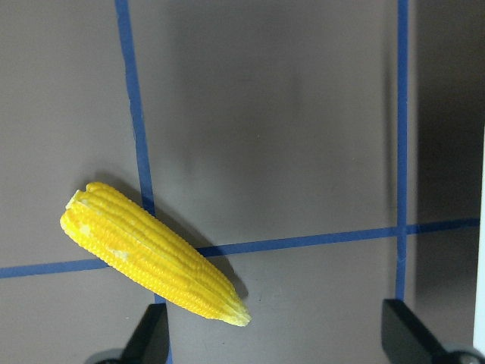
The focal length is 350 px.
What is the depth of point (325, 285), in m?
0.354
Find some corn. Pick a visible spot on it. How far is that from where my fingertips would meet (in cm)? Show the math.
Where the fingertips would meet: pixel (271, 309), depth: about 16.0 cm
Corn: pixel (101, 220), depth: about 26.6 cm
Ahead = object depth - fingertip depth = 26.6 - 16.0 = 10.6 cm
Right of the fingertips: about -12.0 cm
Down from the fingertips: about -3.0 cm
Total distance = sqrt(ahead^2 + right^2 + down^2) = sqrt(10.6^2 + (-12.0)^2 + (-3.0)^2) = 16.3 cm
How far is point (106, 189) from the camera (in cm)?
28.1
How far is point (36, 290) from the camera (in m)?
0.318
